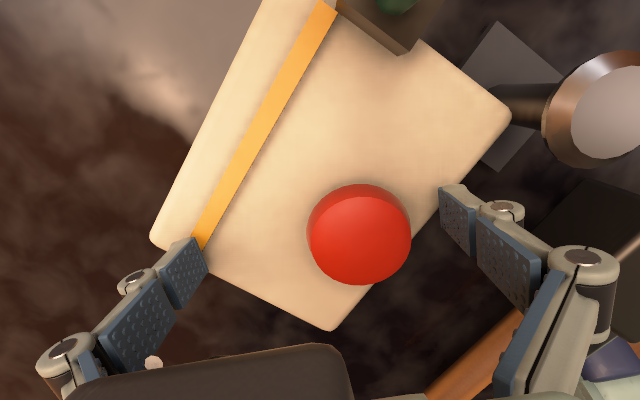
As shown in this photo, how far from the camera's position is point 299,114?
0.154m

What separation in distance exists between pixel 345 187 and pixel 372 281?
5.5cm

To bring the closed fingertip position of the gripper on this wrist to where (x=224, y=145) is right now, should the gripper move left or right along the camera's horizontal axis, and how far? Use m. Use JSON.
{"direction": "left", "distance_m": 0.049}

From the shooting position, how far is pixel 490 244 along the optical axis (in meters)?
0.116

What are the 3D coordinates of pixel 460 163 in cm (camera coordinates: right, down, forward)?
(7.6, -2.0, 16.3)

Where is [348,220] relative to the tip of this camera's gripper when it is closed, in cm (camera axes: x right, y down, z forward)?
(1.6, -0.7, -2.0)

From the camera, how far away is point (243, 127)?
156 millimetres

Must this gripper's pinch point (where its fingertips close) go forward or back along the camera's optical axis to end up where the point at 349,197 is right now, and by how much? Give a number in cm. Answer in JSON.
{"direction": "back", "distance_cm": 2.0}

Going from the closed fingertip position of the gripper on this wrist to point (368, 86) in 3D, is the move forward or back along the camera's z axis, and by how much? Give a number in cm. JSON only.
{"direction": "back", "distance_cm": 2.2}

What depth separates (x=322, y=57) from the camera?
0.474 ft

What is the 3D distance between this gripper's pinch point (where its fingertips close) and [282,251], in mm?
28

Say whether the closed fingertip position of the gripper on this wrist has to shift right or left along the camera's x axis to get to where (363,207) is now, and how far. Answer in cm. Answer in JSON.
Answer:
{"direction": "right", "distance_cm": 2.4}

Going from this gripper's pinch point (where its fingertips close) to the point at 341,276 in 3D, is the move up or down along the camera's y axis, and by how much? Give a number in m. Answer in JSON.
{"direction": "down", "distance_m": 0.024}

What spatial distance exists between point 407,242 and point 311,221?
0.172 feet

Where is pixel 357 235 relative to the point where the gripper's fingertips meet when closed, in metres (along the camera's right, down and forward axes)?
(0.021, 0.000, -0.017)

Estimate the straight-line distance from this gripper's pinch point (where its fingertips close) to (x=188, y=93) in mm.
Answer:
133

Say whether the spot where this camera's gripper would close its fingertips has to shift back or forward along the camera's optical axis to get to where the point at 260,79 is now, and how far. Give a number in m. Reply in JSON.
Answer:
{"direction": "back", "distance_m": 0.023}

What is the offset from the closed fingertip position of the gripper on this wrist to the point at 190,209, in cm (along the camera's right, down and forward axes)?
(-7.3, -1.2, 0.2)

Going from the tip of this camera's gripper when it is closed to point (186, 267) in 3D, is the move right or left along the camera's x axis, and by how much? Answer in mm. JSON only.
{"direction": "left", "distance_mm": 69}

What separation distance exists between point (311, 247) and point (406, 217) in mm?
53
